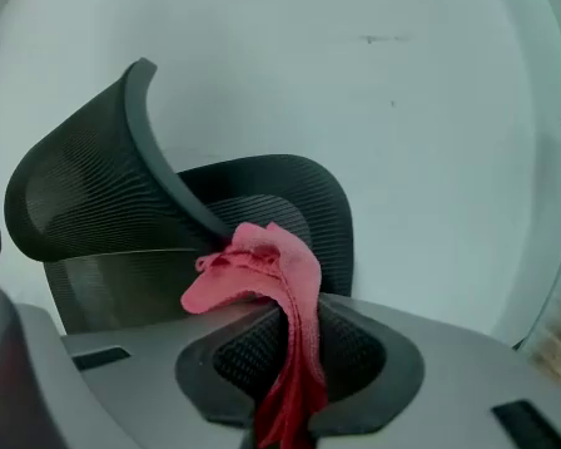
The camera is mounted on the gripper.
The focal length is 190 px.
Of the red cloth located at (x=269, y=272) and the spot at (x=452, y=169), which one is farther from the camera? The farther one is the spot at (x=452, y=169).
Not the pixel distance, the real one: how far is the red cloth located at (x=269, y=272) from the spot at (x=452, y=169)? Close to 30.2 centimetres.
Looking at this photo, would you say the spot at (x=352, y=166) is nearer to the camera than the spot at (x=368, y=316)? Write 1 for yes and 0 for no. 0
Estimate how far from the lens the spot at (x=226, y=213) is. Around 20.0 centimetres.
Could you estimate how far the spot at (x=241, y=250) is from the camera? 11.9 centimetres from the camera.
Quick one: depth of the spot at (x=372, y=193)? 23.6 centimetres from the camera.
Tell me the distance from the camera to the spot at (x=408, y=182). That's 22.4 centimetres.
